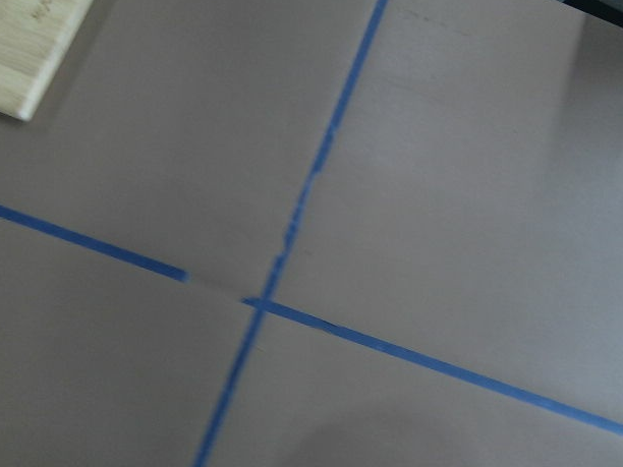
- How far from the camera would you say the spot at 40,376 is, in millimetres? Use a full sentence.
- The z-distance from the camera to the spot at 40,376 is 393 mm.
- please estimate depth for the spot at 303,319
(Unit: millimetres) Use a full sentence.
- The spot at 303,319 is at a depth of 423 mm.
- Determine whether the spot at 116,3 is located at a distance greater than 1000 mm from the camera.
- no
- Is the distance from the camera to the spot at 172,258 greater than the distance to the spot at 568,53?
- no
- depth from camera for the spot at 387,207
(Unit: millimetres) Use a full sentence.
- In this image, the depth of the spot at 387,207 is roughly 446 mm.
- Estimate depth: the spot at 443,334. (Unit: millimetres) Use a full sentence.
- The depth of the spot at 443,334 is 435 mm.
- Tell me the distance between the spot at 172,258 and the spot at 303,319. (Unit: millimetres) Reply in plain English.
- Straight-line distance, the spot at 172,258 to the spot at 303,319: 128 mm.
